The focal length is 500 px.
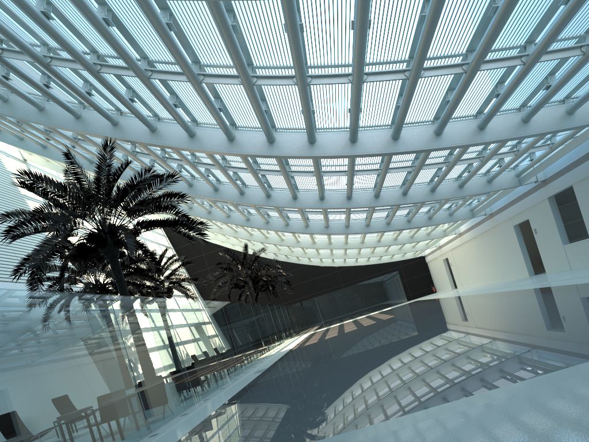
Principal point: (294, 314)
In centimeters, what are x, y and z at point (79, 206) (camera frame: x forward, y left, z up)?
(1234, 530, 266)

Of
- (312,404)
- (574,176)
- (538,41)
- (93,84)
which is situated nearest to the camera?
(312,404)

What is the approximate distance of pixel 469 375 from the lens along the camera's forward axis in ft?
18.8

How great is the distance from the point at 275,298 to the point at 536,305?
109 ft

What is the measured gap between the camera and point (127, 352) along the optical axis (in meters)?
9.19

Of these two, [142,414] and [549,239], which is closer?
[142,414]

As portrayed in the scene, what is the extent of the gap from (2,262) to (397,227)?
16.5 m

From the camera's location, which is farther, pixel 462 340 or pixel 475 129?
pixel 475 129

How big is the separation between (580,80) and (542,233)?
29.7ft

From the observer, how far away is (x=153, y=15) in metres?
6.78

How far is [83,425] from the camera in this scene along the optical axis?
7.10m

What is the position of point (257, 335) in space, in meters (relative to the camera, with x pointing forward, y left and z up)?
(22.61, 1.67, -0.97)

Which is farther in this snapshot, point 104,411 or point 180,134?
point 180,134

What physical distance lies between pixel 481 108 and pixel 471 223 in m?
16.1

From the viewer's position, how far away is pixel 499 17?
6.80 meters

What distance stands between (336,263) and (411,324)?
2605 cm

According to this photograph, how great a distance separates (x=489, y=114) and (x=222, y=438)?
8583 mm

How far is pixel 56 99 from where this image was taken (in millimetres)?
11113

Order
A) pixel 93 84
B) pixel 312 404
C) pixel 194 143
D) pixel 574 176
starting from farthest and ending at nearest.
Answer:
pixel 574 176 > pixel 194 143 > pixel 93 84 > pixel 312 404

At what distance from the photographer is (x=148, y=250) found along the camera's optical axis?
14.5 m

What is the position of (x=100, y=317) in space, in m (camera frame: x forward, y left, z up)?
(8.61, 3.32, -0.05)

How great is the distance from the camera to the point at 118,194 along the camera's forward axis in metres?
10.9

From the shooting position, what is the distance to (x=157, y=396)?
9.89 meters
